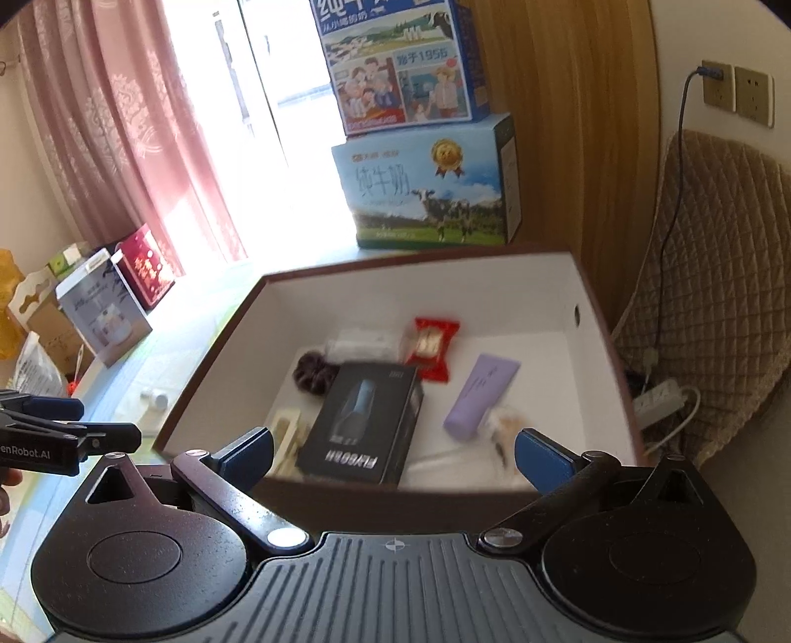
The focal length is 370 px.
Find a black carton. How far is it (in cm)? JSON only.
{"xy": [361, 434], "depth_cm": 30.2}
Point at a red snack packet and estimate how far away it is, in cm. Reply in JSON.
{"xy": [435, 333], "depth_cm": 39.1}
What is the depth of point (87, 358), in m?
1.021
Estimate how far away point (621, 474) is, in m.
0.077
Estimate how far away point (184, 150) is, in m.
1.241
